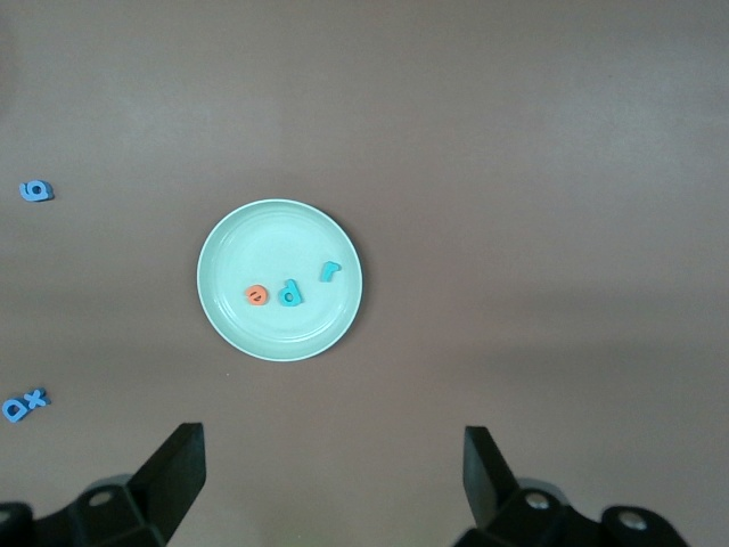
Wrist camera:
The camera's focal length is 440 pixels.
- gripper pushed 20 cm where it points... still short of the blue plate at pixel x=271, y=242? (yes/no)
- yes
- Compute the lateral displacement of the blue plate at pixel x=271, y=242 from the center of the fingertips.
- That's 4.0 in to the left.
